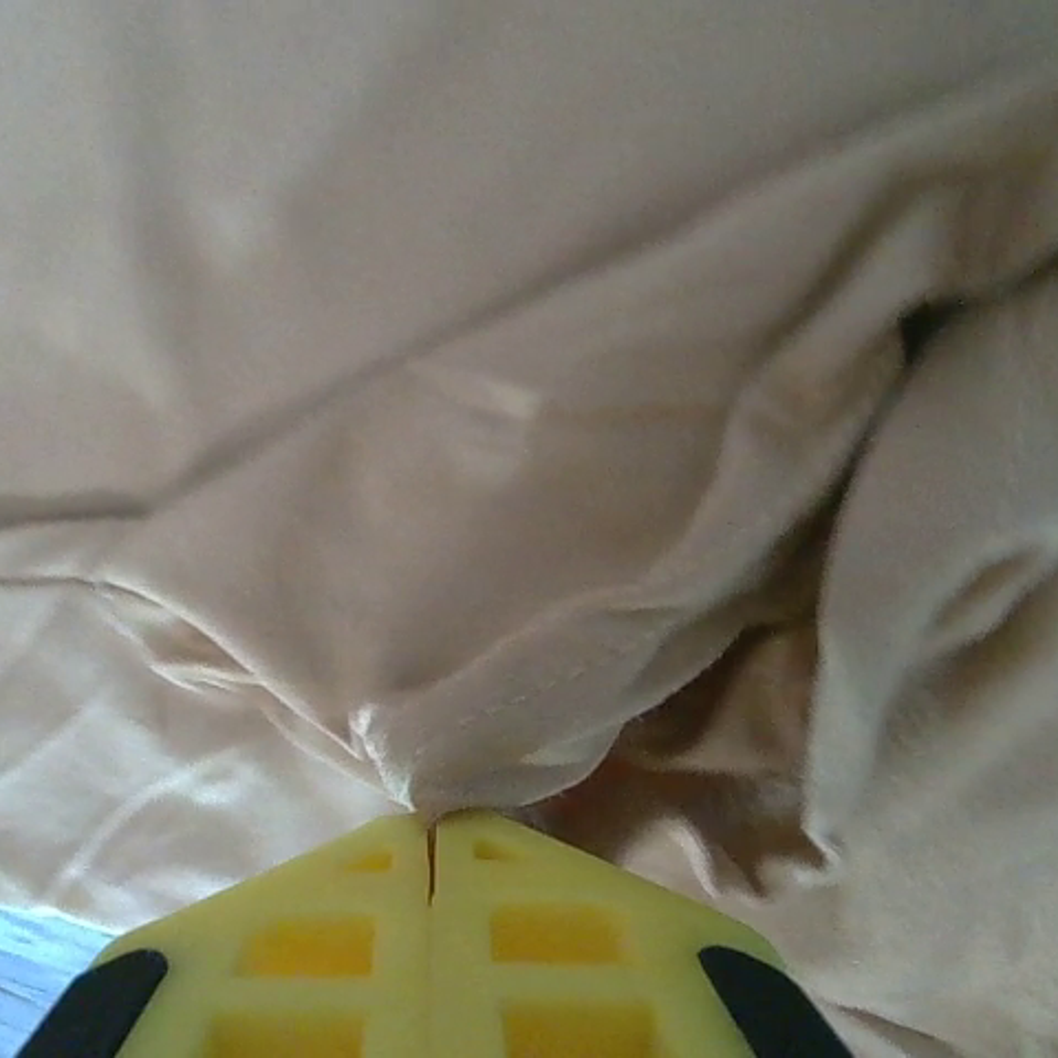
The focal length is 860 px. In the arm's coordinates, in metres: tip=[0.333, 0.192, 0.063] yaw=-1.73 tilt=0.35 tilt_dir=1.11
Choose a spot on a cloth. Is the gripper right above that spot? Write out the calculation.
Cloth: pixel (527, 728)
Going straight down, the gripper lands at: (459, 798)
Offset right in the image: about 0.007 m
Offset up in the image: about 0.007 m
Image right, in the arm's axes = (cos(yaw), sin(yaw)) = (cos(-1.73), sin(-1.73)) = (-0.159, -0.987)
Image up, in the arm's axes = (-sin(yaw), cos(yaw)) = (0.987, -0.159)
Move = offset right * image right + offset up * image up = 0.007 * (-0.159, -0.987) + 0.007 * (0.987, -0.159) = (0.006, -0.008) m
Goal = tip + move = (0.333, 0.192) + (0.006, -0.008) = (0.339, 0.184) m
Distance to move = sqrt(0.006^2 + (-0.008)^2) = 0.010 m
Lined up (within 0.02 m)? 0.010 < 0.02, so yes
